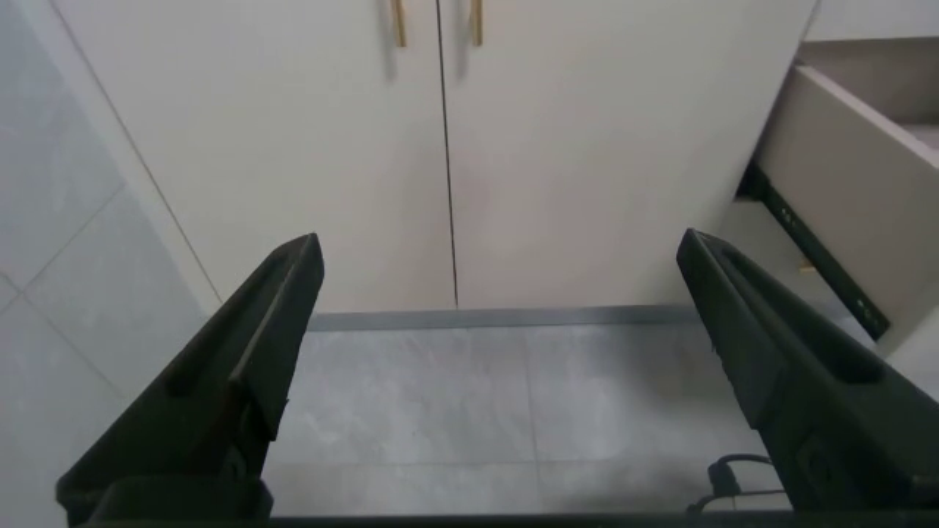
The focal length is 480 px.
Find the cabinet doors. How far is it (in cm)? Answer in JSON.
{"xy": [589, 147], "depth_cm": 61.7}
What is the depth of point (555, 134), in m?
0.602
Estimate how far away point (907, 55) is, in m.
0.597
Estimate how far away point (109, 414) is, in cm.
58.0
